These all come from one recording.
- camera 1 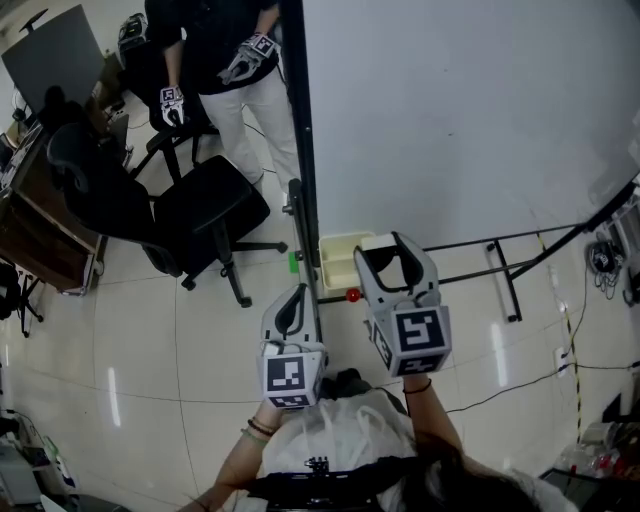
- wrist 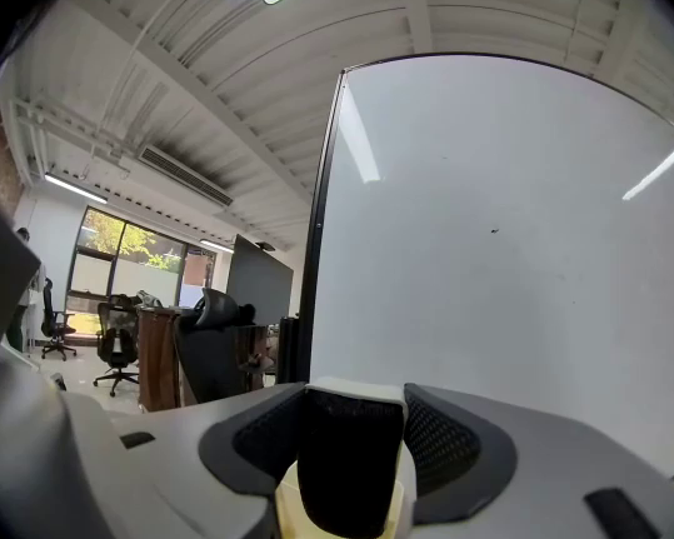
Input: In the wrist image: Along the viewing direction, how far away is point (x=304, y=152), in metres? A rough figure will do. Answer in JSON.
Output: {"value_m": 2.8}
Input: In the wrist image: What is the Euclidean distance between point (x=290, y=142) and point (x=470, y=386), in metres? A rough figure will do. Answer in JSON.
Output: {"value_m": 3.4}
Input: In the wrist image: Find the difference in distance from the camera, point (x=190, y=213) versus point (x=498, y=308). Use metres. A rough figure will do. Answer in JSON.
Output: {"value_m": 3.6}
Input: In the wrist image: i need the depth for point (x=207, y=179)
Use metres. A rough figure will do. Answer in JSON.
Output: {"value_m": 3.1}
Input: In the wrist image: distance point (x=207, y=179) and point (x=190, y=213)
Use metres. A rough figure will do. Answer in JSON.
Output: {"value_m": 1.1}
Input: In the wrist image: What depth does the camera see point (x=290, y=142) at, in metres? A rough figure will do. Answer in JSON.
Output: {"value_m": 2.6}
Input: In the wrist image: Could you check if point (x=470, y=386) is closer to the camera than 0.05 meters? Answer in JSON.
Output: {"value": false}
